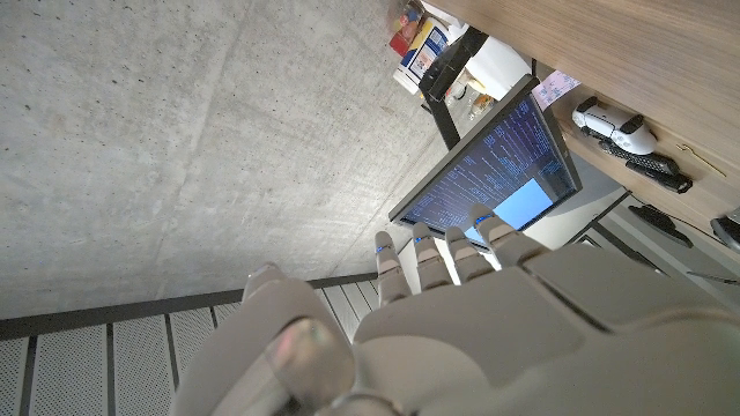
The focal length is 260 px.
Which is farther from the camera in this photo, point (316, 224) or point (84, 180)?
point (316, 224)

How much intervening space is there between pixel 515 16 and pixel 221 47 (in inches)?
31.26

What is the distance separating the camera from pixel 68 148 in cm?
72.8

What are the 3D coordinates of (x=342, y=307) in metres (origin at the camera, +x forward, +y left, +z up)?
(1.989, 0.220, -0.623)

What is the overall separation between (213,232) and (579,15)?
135.6 cm

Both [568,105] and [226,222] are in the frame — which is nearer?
[568,105]

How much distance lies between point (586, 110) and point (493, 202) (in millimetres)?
269

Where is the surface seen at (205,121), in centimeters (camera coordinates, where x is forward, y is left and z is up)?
(87.0, 56.4, 30.9)

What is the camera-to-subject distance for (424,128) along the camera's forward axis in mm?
1526

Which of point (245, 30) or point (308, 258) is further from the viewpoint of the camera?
point (308, 258)

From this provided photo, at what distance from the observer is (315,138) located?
115.5cm

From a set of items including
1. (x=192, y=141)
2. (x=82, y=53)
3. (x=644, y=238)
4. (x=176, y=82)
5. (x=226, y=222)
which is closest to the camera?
(x=82, y=53)

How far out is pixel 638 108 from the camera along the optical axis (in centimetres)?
33.5

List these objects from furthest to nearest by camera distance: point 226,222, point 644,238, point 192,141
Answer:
point 644,238
point 226,222
point 192,141

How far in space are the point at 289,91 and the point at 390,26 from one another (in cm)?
46.0

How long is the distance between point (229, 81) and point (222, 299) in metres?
1.144

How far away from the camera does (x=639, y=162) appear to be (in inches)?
23.46

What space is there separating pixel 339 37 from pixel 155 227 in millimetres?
984

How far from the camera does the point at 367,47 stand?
1.012 meters

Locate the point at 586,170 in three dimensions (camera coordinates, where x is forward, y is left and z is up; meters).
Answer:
(1.081, -0.910, 0.195)

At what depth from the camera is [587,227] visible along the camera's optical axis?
1.524 meters

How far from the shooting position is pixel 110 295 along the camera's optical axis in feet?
3.671

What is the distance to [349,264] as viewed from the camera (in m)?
2.166
